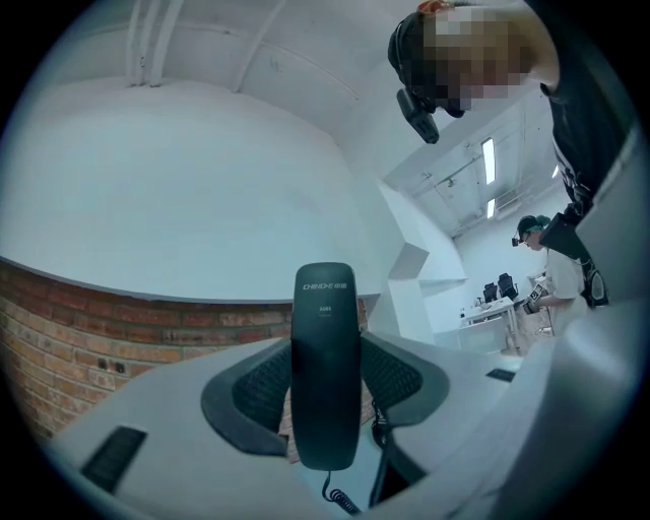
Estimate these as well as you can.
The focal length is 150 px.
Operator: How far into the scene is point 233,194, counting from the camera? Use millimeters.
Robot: Looking through the camera, point 233,194 is about 478 mm away.
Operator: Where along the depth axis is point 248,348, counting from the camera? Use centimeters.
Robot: Measured from the camera, point 248,348 is 7.1 cm away.
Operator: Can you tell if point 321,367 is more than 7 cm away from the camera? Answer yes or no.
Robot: yes
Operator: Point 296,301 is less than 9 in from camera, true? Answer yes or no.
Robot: yes
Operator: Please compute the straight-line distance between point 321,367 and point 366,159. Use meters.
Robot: The distance separating point 321,367 and point 366,159 is roughly 1.313 m.
